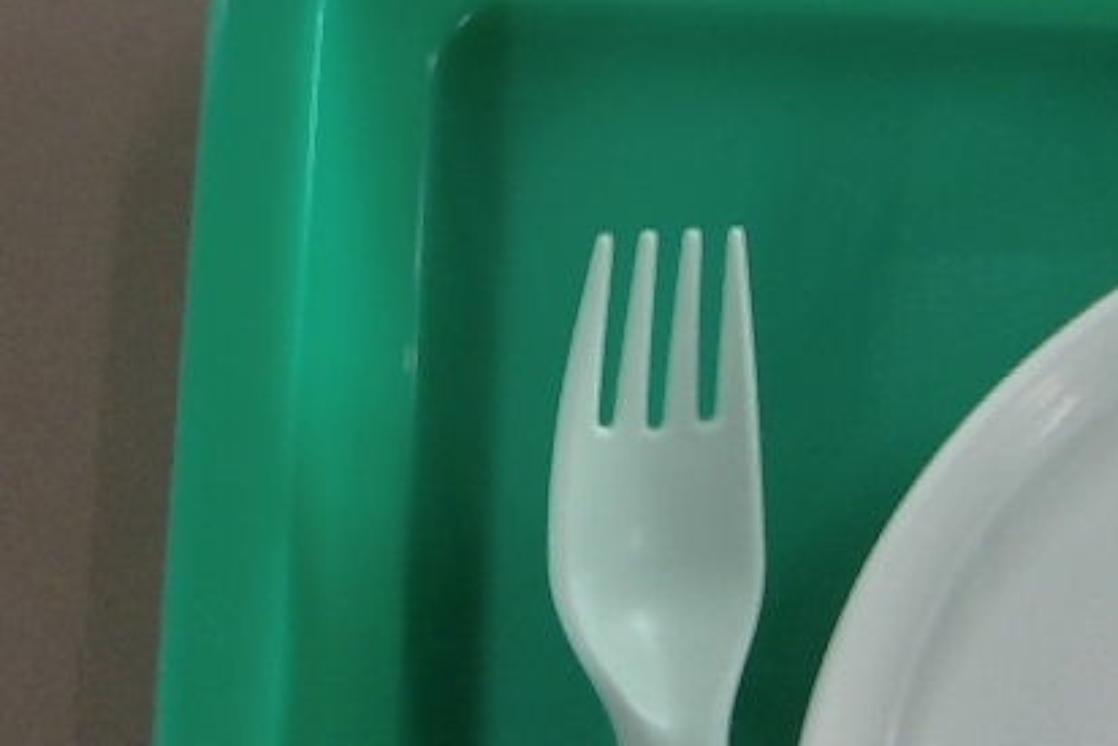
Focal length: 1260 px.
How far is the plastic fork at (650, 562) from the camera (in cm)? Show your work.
True size ≈ 2.5 cm
Endpoints: (549, 562), (763, 562)
Size in the image = 763 - 549 = 214 px
Depth = focal length * true size / size in the image = 1260 * 2.5 / 214 = 14.7 cm
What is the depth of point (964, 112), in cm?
18.1
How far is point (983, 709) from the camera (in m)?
0.17
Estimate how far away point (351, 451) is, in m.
0.16
